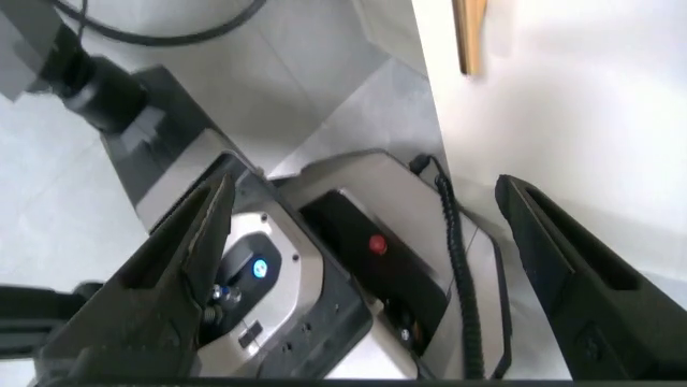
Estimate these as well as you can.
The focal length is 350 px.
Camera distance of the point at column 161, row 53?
24.2 in
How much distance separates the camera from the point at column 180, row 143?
21.7 in
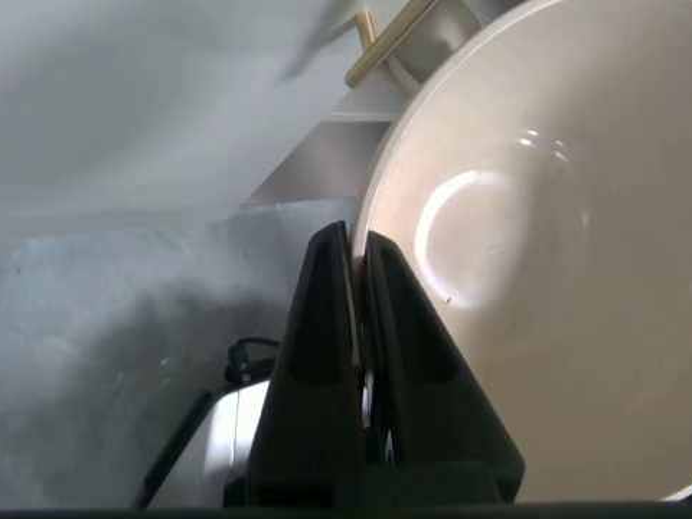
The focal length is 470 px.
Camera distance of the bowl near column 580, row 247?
7.1 in
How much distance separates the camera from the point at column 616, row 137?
6.4 in
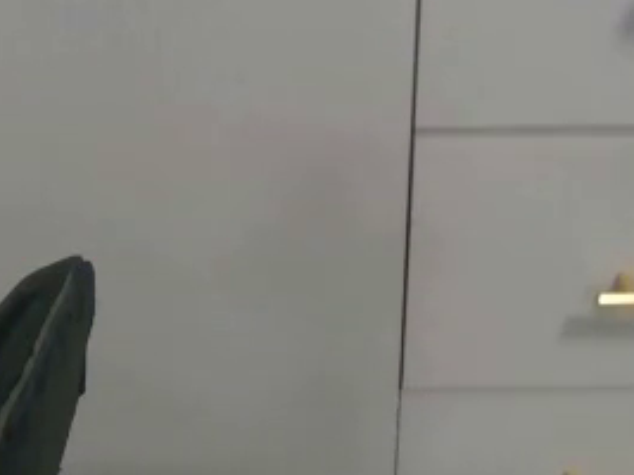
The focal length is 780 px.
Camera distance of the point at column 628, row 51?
16.7 in
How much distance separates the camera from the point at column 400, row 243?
19.4 in
